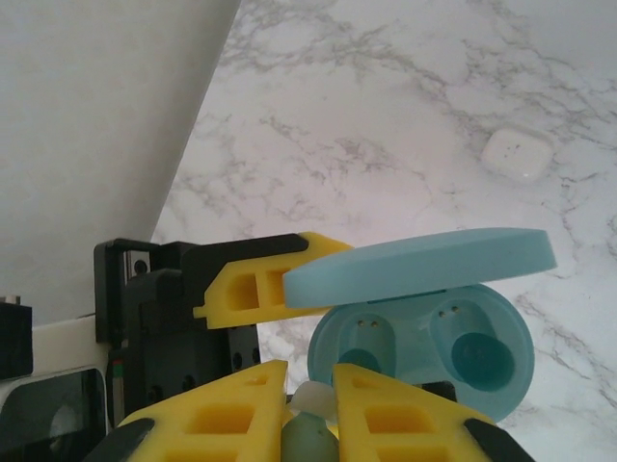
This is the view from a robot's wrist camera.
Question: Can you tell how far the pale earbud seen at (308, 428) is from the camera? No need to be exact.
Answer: Around 8 centimeters.

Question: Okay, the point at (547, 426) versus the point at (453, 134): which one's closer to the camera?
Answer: Going with the point at (547, 426).

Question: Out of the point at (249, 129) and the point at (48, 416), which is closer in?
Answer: Pretty sure it's the point at (48, 416).

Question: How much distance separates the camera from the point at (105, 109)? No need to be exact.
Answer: Its depth is about 59 centimeters.

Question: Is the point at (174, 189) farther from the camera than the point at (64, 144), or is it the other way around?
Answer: Looks like the point at (174, 189).

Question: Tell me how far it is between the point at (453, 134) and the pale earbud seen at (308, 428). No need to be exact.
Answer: roughly 41 centimeters

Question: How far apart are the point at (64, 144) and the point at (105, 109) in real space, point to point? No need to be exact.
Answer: Just about 8 centimeters.

